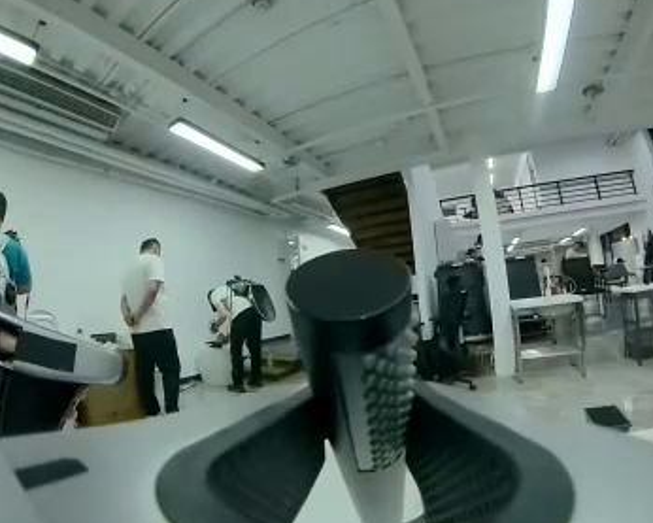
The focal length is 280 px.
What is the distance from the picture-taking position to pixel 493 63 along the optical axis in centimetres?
190.4

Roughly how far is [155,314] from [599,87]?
4.234 metres

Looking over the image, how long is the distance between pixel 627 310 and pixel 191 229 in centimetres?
555.1

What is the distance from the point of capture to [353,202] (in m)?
4.633

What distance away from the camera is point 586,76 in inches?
69.70

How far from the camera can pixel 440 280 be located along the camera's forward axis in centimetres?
339.2

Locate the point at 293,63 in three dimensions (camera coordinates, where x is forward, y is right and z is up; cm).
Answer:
(207.0, -31.4, 163.0)

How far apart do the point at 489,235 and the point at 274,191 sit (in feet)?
11.414

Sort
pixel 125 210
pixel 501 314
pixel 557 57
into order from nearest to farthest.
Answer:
1. pixel 557 57
2. pixel 501 314
3. pixel 125 210

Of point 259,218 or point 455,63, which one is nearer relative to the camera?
point 455,63

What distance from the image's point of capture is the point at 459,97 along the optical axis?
2.423 m

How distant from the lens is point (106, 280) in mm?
2891

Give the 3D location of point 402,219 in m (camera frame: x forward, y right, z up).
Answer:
(4.583, 1.267, 0.691)

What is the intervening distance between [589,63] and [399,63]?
1.849 meters

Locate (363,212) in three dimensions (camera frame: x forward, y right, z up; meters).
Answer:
(4.707, 0.612, 0.826)

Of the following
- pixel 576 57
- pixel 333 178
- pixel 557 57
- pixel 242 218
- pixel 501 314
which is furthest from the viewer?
pixel 242 218

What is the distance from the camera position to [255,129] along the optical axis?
9.168ft

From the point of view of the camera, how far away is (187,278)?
384.2 centimetres

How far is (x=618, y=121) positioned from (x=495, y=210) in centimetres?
194.3

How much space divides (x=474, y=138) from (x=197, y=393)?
4536mm

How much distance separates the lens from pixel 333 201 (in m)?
4.751

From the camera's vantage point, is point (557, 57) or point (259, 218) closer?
point (557, 57)

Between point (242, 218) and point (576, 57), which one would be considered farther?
point (242, 218)
